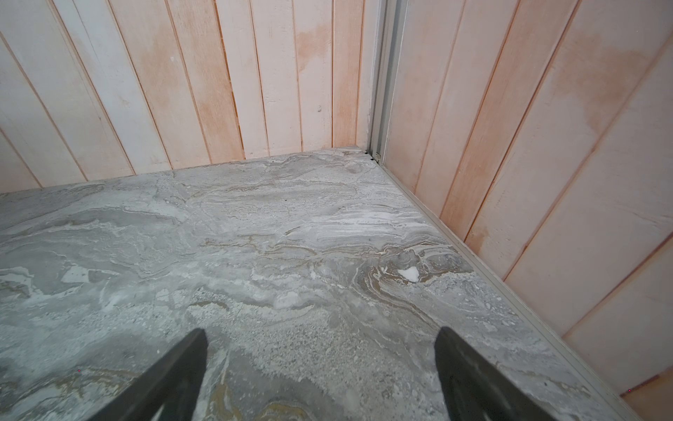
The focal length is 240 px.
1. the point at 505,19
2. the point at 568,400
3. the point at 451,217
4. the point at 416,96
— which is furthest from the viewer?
the point at 416,96

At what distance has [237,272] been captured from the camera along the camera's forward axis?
254 millimetres

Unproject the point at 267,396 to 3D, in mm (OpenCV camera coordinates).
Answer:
(-37, 128, 169)

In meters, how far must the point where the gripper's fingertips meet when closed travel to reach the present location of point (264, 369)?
0.119

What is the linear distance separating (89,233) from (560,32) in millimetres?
556

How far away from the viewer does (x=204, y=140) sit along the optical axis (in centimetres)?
44.7

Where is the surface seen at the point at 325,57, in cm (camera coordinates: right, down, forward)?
(1.1, -25.6, 42.7)

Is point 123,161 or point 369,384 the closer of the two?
point 369,384

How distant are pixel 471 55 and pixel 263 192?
332 millimetres

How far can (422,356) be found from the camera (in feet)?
0.618

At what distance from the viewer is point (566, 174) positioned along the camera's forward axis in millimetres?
222

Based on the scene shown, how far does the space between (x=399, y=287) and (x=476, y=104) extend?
0.790 ft

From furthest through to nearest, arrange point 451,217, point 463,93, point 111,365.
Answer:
point 451,217 > point 463,93 > point 111,365

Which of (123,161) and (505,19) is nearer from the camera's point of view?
(505,19)

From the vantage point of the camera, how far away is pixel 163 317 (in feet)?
0.710

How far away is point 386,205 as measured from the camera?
33.9cm

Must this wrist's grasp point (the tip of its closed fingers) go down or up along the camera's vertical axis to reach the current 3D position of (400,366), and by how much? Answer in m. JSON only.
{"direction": "down", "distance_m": 0.066}

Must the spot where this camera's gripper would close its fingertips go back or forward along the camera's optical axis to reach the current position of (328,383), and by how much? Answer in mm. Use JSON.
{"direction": "forward", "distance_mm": 81}

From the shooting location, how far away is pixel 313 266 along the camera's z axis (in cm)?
25.9

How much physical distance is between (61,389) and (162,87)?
387 millimetres

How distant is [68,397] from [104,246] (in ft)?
0.538

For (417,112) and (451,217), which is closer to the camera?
(451,217)

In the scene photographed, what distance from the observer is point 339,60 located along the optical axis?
1.429ft

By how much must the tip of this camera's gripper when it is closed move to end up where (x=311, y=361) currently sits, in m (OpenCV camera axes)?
(-0.006, 0.065, 0.093)

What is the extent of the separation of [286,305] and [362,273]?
0.276 feet

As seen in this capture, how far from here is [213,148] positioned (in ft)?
1.502

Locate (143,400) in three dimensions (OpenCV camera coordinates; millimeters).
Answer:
(-47, 48, 62)
